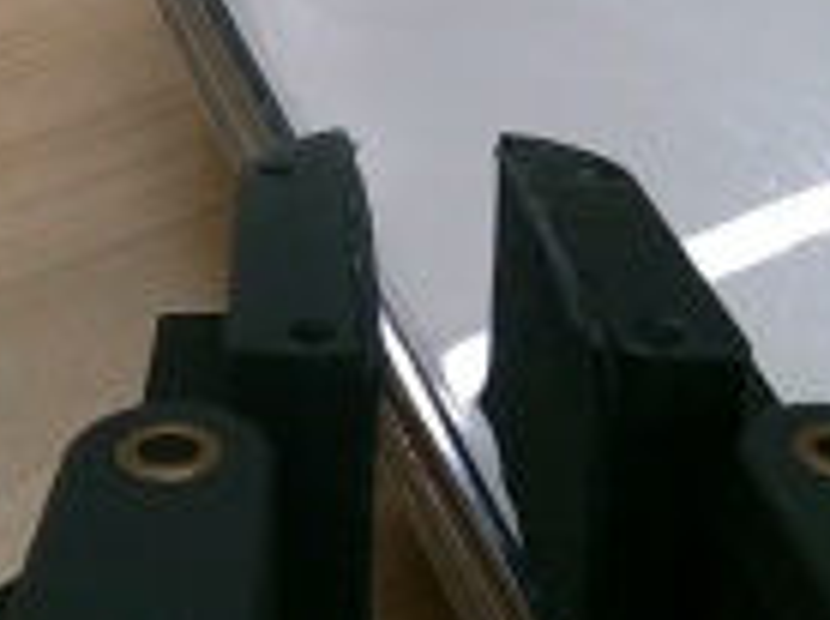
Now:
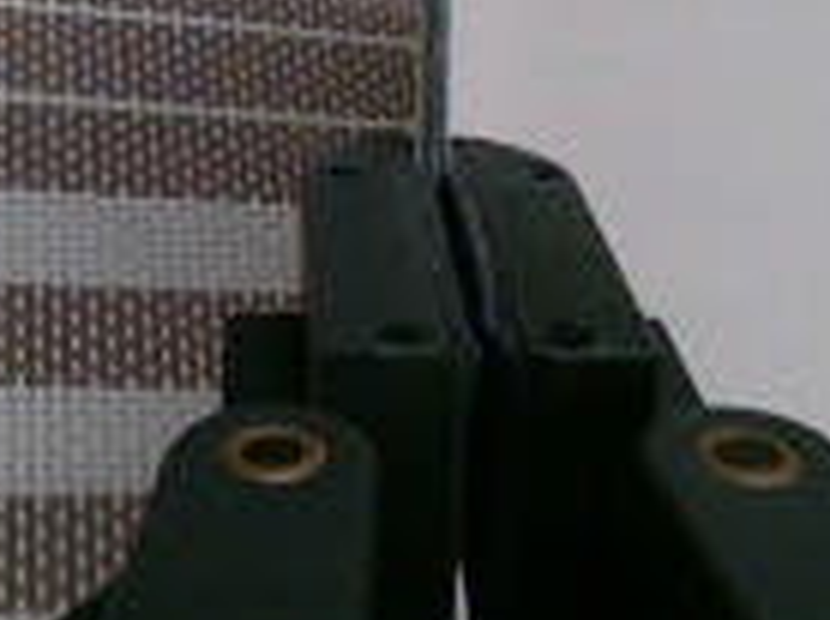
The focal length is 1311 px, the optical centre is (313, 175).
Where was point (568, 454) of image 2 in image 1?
on the gripper
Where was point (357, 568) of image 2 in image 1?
on the gripper
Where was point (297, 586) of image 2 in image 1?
on the gripper
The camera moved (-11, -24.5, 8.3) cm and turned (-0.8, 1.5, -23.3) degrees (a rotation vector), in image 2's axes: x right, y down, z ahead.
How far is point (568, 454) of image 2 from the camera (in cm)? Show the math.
Match in image 1: it moves with the camera, so can't triangulate
Depth by eye ≈ 7.2 cm
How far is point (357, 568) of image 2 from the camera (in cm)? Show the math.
Match in image 1: it moves with the camera, so can't triangulate
Depth by eye ≈ 5.8 cm
